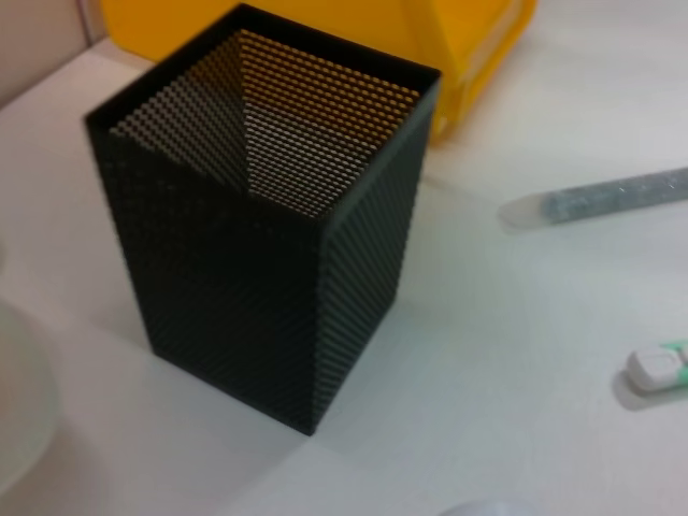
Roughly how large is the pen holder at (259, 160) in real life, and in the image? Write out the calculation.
Real span ≈ 12.6 cm
Edge pixels: (185, 369), (303, 26)
Span in the image = √((303 - 185)² + (369 - 26)²) = 363 px
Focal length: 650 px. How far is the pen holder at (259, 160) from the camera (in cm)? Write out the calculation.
Depth = focal length × real span / span in the image = 650 × 12.6 / 363 = 22.6 cm
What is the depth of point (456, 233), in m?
0.294
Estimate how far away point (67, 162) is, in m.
0.315
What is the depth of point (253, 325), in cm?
19.4
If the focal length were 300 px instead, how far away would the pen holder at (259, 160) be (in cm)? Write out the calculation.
Depth = focal length × real span / span in the image = 300 × 12.6 / 363 = 10.4 cm
